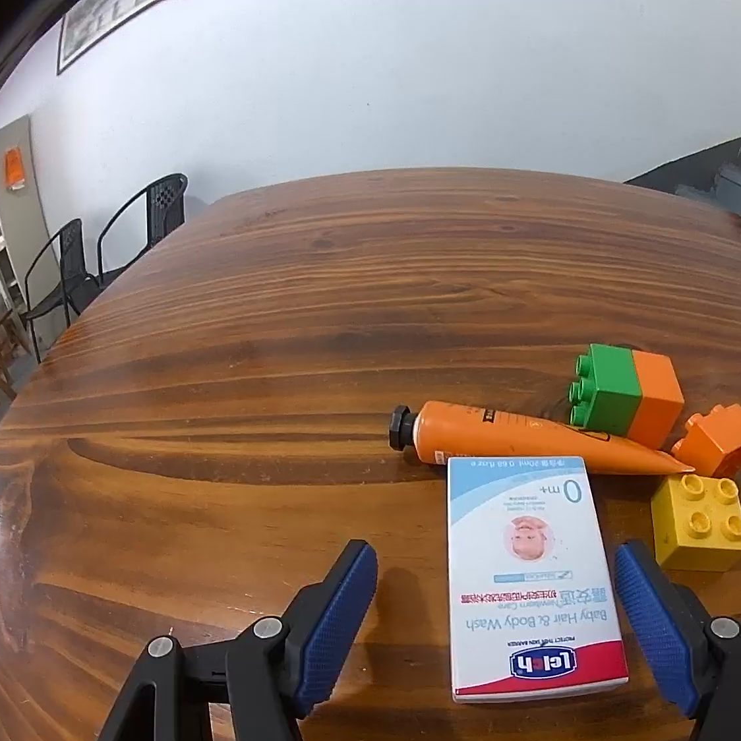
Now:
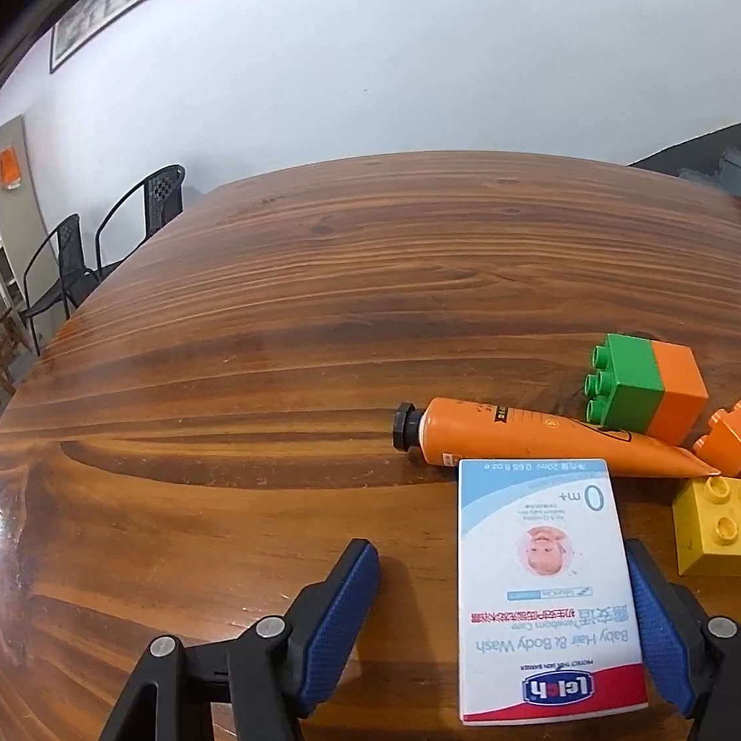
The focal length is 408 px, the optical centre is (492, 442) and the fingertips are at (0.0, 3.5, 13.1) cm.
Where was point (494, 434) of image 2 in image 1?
[481, 433]
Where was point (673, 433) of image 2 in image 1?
[653, 437]
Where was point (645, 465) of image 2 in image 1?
[622, 462]
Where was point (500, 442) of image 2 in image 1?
[486, 441]
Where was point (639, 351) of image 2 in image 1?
[620, 359]
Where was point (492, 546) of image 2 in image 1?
[479, 534]
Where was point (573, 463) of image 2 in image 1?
[553, 460]
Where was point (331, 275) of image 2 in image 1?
[332, 288]
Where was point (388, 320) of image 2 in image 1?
[386, 331]
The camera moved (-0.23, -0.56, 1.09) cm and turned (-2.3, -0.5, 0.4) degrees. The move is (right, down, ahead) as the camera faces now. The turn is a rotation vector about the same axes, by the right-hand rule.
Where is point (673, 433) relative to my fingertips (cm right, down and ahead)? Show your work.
Match in image 1: (653, 437)
Lens distortion: too large to triangulate
Depth by eye ≈ 14.9 cm
Right of the camera ≈ 7.1 cm
Down from the camera ≈ -0.3 cm
From the fingertips = (right, down, depth) - fingertips = (7.1, -0.3, 14.9) - (0.0, 3.5, 13.1) = (7.1, -3.8, 1.8) cm
Between the fingers? no
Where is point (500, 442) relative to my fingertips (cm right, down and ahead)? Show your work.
Match in image 1: (486, 441)
Lens distortion: small
With the camera's turn undone = (486, 441) rotated by (2.3, 0.5, -0.4) degrees = (489, 425)
Disparity in y = 425 - 442 = -17 px
Pixels from centre = 425 - 442 = -17 px
Depth = (focal length * move down - pixels from centre * move ahead) / disparity = (408 * (-0.56) - (-17) * 1.09) / (-17) = (-228.48 - (-18.53)) / (-17) = -209.95 / (-17) = 12.3 cm
Right of the camera = (x - centre x) * depth / focal length = (500 - 492) * 12.3 / 408 = 0.2 cm
Down from the camera = (y - centre y) * depth / focal length = (442 - 442) * 12.3 / 408 = 0.0 cm
From the fingertips = (right, down, depth) - fingertips = (0.2, 0.0, 12.3) - (0.0, 3.5, 13.1) = (0.2, -3.5, -0.8) cm
Between the fingers? no
